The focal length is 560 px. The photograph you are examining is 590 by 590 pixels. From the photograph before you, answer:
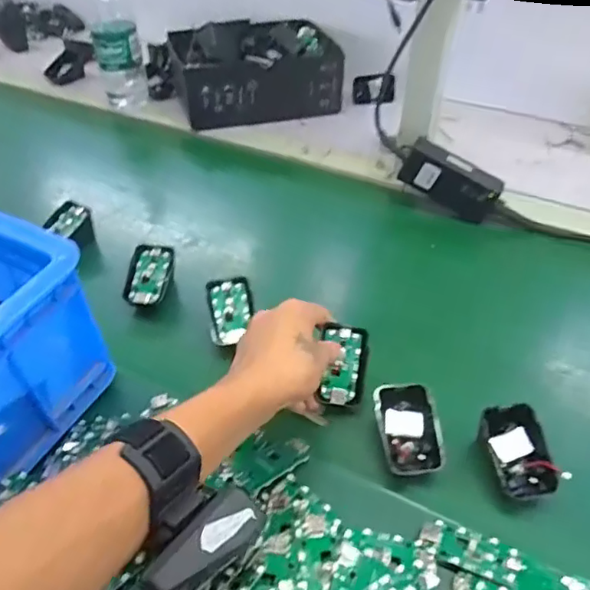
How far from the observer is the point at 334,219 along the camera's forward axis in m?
1.128

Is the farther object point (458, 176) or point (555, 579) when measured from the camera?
point (458, 176)

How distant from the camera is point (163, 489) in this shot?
290mm

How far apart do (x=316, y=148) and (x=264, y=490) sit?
1.746ft

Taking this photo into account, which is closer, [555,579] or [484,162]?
[555,579]

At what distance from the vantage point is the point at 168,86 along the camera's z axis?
3.081 ft

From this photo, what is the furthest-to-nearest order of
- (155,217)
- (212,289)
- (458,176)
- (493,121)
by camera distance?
(155,217) → (493,121) → (458,176) → (212,289)

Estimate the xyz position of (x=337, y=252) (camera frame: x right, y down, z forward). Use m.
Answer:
(0.086, -0.086, 1.148)

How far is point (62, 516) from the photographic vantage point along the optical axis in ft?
0.814

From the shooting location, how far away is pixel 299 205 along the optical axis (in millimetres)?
1147

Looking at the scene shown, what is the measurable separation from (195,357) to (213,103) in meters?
0.411

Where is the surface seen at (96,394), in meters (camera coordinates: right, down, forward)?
(-0.169, 0.084, 0.473)

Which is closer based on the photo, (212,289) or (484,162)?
(212,289)

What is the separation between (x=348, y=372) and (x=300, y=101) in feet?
1.693

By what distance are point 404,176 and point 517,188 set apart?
0.546 ft

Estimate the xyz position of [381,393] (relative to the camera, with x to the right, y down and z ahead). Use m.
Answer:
(0.068, 0.078, 0.446)

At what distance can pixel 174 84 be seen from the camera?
936 mm

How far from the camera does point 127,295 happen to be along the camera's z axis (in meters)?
0.567

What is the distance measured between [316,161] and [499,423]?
470 millimetres

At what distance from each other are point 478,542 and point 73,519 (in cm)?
27.5

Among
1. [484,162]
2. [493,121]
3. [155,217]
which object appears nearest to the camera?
[484,162]

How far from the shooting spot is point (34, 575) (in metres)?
0.232

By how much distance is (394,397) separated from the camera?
45.0cm
